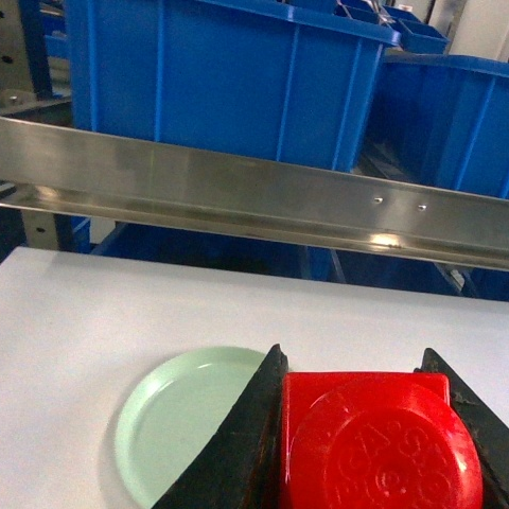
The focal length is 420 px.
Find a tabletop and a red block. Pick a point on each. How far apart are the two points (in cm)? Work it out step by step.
Tabletop: pixel (74, 351), depth ≈ 43.2 cm
Red block: pixel (375, 439), depth ≈ 6.5 cm
Offset across the image ≈ 26.1 cm
Depth offset = 43.2 - 6.5 = 36.7 cm
Straight-line distance = √(offset across the image² + depth offset²) = √(26.1² + 36.7²) = 45.0 cm
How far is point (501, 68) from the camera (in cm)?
45.5
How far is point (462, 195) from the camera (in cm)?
51.9
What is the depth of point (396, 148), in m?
0.658
